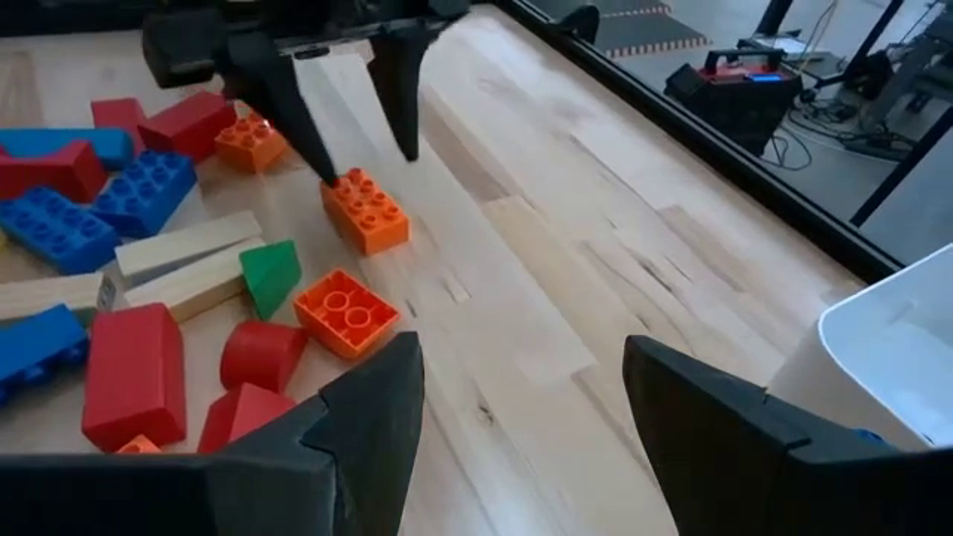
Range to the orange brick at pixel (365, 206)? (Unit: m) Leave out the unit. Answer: 0.315
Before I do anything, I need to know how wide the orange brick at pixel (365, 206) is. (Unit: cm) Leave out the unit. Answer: 4.3
